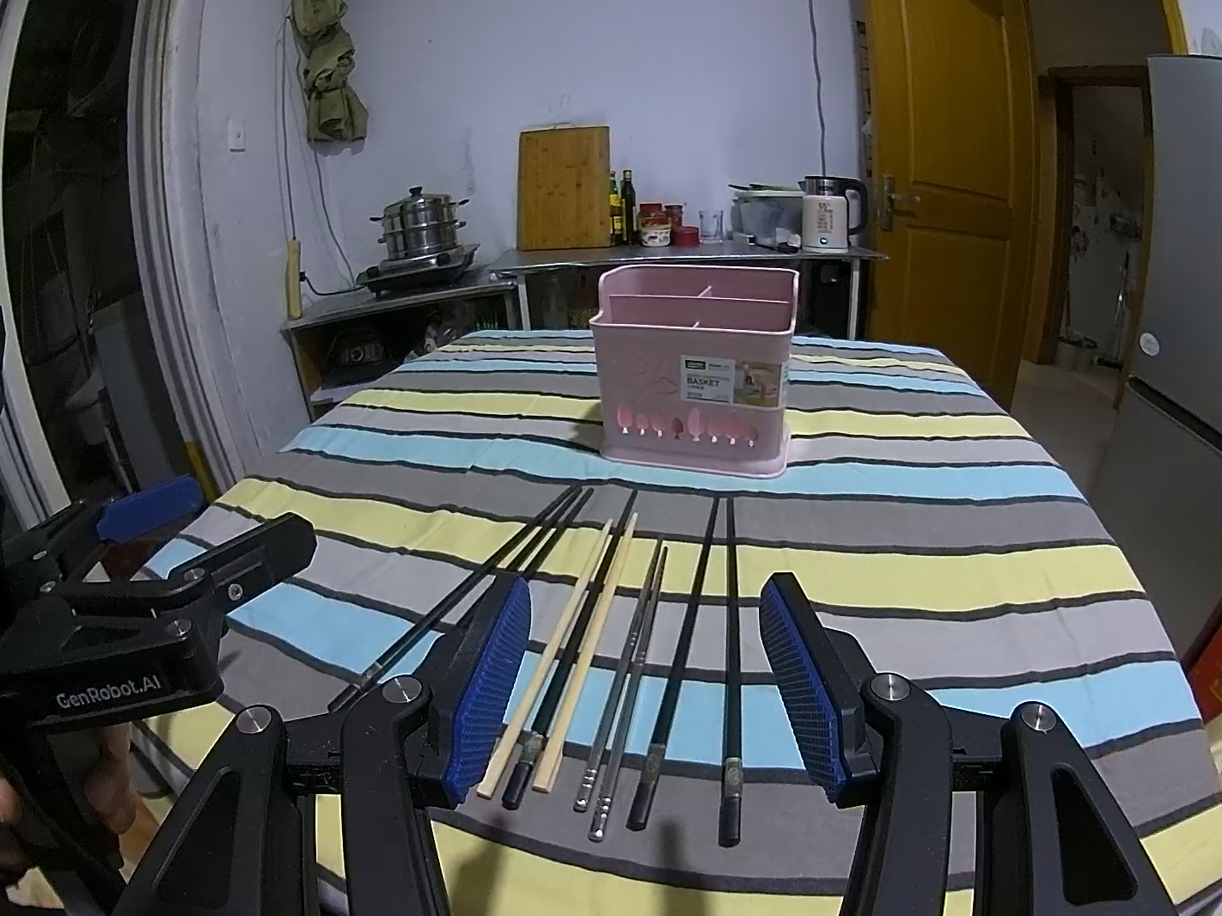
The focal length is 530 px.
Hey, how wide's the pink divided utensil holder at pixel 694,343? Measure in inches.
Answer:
5.4 inches
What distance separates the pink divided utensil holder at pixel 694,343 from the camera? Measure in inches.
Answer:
14.0 inches
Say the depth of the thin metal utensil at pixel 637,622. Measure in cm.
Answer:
26.8 centimetres
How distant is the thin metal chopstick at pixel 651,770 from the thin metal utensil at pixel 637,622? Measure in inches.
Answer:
3.5 inches
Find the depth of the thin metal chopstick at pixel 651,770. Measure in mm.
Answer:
190 millimetres
